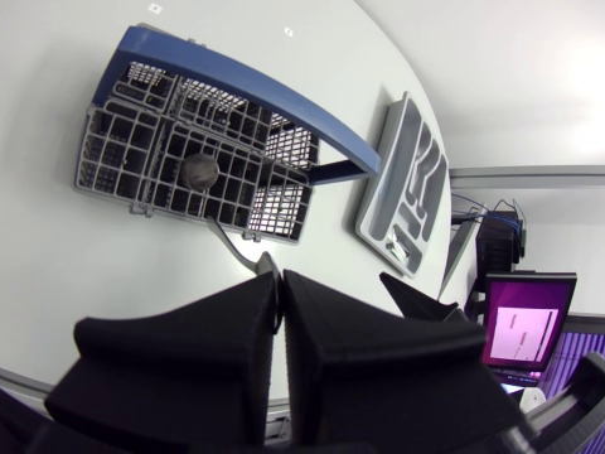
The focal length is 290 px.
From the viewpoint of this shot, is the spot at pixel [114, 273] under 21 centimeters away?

No.

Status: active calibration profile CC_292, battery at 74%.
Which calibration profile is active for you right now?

The active calibration profile is CC_292.

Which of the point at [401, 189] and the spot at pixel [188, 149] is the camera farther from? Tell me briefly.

That would be the point at [401, 189].

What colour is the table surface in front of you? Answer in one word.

White

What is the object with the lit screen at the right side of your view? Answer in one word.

Monitor

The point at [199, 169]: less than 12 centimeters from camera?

No.

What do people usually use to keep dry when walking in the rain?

An umbrella or raincoat

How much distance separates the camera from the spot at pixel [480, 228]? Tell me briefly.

It's 122.5 centimeters away.

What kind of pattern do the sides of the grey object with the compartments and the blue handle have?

They have an open grid pattern.

